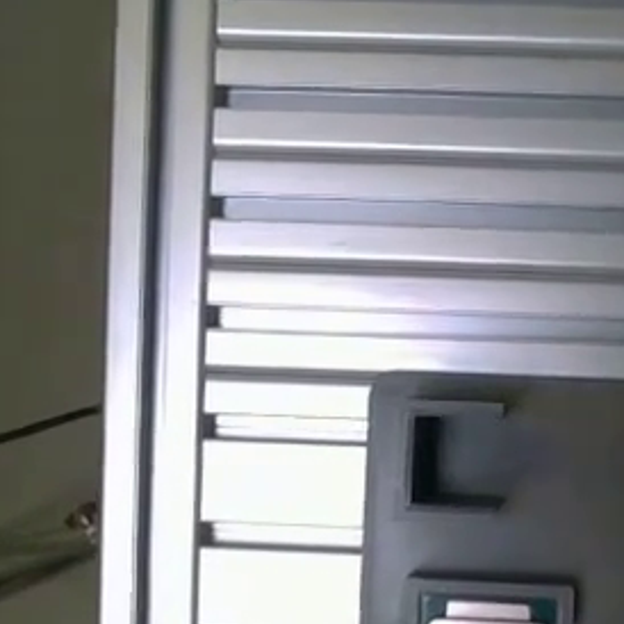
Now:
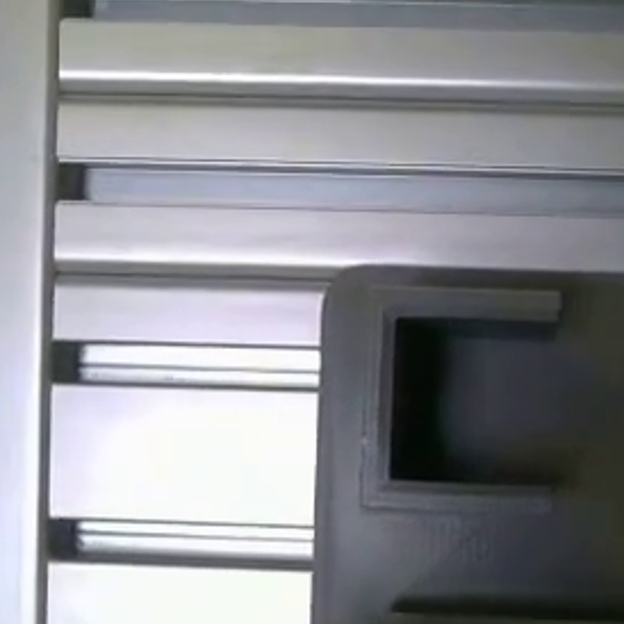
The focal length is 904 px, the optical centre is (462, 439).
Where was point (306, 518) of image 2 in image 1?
[358, 522]
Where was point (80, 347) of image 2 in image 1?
[221, 416]
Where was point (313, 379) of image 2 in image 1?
[363, 437]
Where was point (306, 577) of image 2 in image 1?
[358, 558]
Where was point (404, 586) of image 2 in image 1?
[417, 564]
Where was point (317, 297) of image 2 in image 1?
[366, 389]
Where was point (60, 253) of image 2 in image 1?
[208, 361]
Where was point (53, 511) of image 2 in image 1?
[202, 517]
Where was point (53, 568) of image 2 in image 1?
[203, 551]
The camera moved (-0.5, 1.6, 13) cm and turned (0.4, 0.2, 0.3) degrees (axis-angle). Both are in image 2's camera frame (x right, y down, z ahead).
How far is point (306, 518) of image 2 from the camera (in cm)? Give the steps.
Same point in image 1: (358, 522)
Lens distortion: small
With the camera's turn undone = (358, 522) rotated by (-0.4, -0.2, -0.3) degrees = (355, 529)
Parallax in x = 355 - 306 = 49 px
Pixels from centre = 355 - 462 = -107 px
Depth = (focal length * move right - pixels from centre * move ahead) / parallax = (904 * (-0.5) - (-107) * 13) / 49 = (-452 - (-1391)) / 49 = 939 / 49 = 19.2 cm
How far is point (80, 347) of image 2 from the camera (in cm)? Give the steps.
Same point in image 1: (221, 416)
Lens distortion: small
With the camera's turn undone = (221, 416) rotated by (-0.4, -0.2, -0.3) degrees = (218, 424)
Parallax in x = 218 - 80 = 138 px
Pixels from centre = 218 - 462 = -244 px
Depth = (focal length * move right - pixels from centre * move ahead) / parallax = (904 * (-0.5) - (-244) * 13) / 138 = (-452 - (-3172)) / 138 = 2720 / 138 = 19.7 cm
